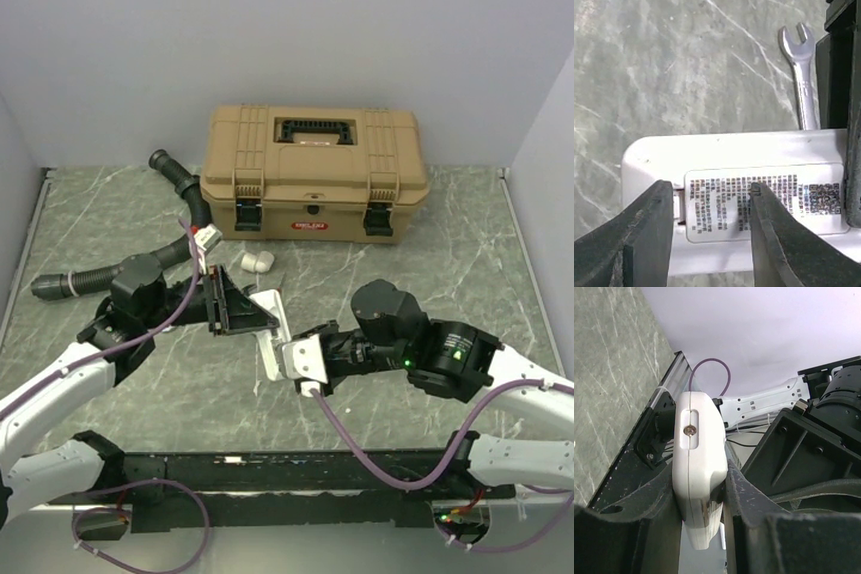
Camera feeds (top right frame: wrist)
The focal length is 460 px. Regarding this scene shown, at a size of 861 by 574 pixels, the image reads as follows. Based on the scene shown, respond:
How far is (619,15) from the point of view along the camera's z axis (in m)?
0.41

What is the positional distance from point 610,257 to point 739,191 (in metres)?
0.07

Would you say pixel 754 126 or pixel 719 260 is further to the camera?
pixel 754 126

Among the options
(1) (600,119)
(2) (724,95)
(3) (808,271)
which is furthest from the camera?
(2) (724,95)

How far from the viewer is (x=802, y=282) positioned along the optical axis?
0.07 m

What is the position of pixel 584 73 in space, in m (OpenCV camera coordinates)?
(-0.112, -0.059, 0.387)

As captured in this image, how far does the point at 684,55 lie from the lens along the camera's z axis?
0.43 m

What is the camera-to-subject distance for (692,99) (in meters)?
0.43

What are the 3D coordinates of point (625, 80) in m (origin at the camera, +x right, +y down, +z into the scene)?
(-0.081, -0.055, 0.404)

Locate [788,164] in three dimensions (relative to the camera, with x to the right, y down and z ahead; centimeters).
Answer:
(2.4, 0.7, 15.5)

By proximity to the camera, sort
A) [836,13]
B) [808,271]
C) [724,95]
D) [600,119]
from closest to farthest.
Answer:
1. [808,271]
2. [836,13]
3. [600,119]
4. [724,95]

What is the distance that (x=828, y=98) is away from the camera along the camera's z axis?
187 mm

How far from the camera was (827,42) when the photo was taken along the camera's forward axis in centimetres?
19.1

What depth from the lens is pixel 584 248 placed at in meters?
0.09

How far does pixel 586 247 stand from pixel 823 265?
0.05 meters

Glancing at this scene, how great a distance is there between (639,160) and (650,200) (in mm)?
36

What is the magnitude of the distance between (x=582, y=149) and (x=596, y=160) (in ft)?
0.05

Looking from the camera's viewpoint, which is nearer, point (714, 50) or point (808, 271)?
point (808, 271)

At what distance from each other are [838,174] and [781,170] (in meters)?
0.02

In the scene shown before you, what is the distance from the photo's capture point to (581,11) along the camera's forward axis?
15.48 inches

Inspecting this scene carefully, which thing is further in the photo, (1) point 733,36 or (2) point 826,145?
(1) point 733,36

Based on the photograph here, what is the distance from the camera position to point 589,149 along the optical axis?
381 millimetres

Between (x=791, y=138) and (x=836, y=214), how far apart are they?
30mm
